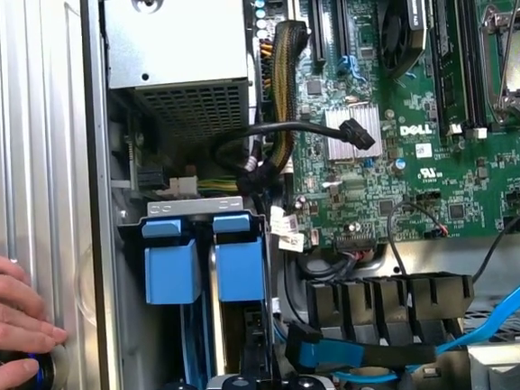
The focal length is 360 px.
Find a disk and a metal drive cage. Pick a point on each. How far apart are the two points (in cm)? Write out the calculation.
Disk: pixel (241, 267), depth: about 16.4 cm
Metal drive cage: pixel (195, 209), depth: about 16.5 cm
Difference across the image: about 3.4 cm
Depth difference = 16.5 - 16.4 = 0.1 cm
Straight-line distance = sqrt(difference across the image^2 + depth difference^2) = sqrt(3.4^2 + 0.1^2) = 3.4 cm
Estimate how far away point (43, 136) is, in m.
0.339
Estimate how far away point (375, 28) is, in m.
0.307
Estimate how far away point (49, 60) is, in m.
0.342
